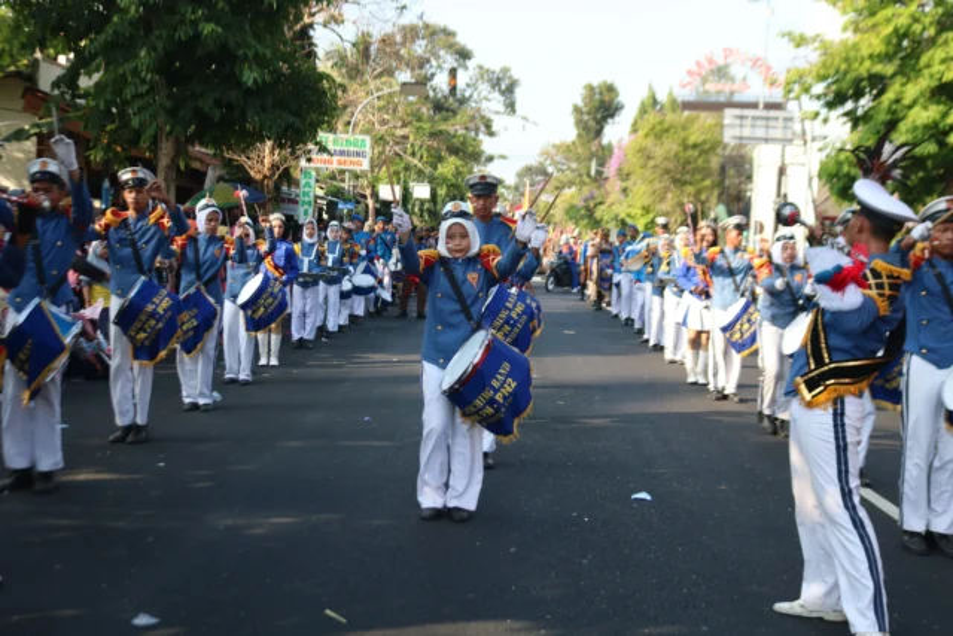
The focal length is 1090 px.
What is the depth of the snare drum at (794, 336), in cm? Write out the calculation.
Edge pixels: (802, 312), (786, 355)
Actual span ≈ 23.3 cm
Apparent span = √((802 − 786)² + (355 − 312)²) = 46 px
Distance = focal length × actual span / apparent span = 1090 × 23.3 / 46 = 552.1 cm
